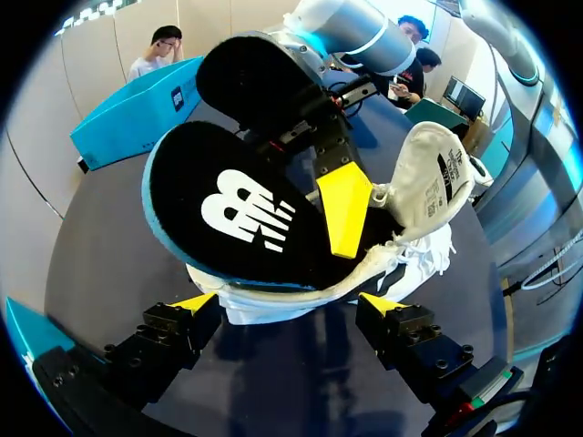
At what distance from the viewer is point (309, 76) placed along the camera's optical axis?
4.10 inches

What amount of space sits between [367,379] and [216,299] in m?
0.18

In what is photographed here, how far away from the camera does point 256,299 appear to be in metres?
0.11

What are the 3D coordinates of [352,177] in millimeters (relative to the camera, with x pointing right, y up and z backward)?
(30, 21, -86)

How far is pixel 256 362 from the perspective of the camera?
15.2 cm

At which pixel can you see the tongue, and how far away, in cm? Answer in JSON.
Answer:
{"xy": [437, 177], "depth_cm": 9.5}

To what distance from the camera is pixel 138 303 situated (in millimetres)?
167

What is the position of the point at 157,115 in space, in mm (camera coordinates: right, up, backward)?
(-251, 204, -258)

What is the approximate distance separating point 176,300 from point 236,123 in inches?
14.06

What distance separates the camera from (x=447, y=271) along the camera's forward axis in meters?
0.21

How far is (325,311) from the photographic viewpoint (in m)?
0.18

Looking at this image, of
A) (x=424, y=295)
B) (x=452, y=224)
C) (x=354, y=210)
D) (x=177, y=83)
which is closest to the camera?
(x=354, y=210)

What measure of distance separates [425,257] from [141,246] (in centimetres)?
34.2

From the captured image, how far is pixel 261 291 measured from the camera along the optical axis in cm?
10.9

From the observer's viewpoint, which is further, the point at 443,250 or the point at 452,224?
the point at 452,224

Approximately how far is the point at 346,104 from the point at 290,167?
191 mm

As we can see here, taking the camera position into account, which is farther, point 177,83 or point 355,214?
point 177,83

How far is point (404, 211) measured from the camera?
0.425 ft
